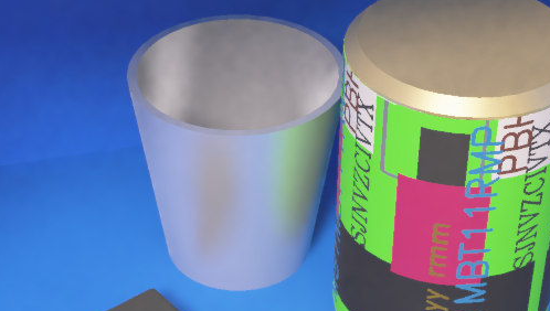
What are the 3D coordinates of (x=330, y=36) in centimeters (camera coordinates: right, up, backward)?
(2.2, 4.7, -57.5)

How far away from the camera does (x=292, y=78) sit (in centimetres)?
52.1

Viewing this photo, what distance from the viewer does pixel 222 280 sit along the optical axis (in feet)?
1.674

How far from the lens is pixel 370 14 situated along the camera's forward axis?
45.2 centimetres

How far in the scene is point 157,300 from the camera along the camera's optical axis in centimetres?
48.8

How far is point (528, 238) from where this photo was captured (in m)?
0.450

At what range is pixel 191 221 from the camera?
494mm

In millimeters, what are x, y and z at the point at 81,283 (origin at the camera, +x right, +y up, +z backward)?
(-68, -45, -515)

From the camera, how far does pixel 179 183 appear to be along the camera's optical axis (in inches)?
19.03

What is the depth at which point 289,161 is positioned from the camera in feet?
1.557

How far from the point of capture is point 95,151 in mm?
579

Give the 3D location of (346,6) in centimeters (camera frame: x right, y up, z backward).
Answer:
(2.8, 5.8, -56.9)
